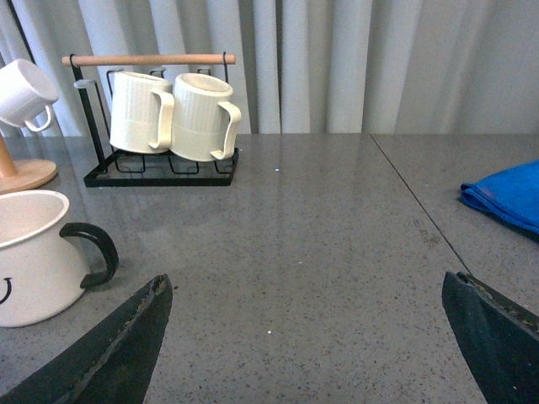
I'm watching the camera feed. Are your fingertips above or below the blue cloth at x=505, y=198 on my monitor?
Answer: below
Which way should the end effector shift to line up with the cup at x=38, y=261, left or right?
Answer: left
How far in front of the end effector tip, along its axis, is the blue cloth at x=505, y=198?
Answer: approximately 30.1 centimeters
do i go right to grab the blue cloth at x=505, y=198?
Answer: yes
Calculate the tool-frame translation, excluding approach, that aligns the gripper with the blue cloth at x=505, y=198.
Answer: right by 29.4 centimeters and down by 13.6 centimeters
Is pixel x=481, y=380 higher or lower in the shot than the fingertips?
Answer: lower
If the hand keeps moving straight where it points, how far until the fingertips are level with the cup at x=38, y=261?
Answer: approximately 12.7 centimeters
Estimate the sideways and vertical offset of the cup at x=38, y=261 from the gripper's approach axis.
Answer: left by 18.9 centimeters and down by 9.8 centimeters
